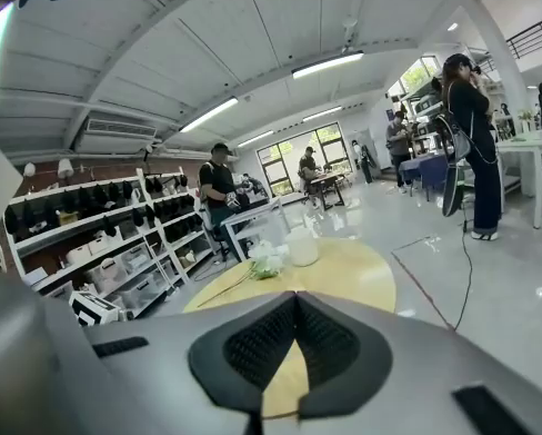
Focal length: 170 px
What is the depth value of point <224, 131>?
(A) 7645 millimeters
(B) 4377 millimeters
(B)
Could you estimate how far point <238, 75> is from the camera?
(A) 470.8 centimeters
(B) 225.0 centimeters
(B)
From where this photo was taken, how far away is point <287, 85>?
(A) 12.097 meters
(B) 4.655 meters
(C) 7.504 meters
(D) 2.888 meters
(D)
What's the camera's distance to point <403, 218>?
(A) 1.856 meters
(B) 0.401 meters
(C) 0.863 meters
(A)
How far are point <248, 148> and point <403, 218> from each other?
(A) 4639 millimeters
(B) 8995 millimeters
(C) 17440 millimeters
(A)
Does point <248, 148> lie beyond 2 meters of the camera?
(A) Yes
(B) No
(A)
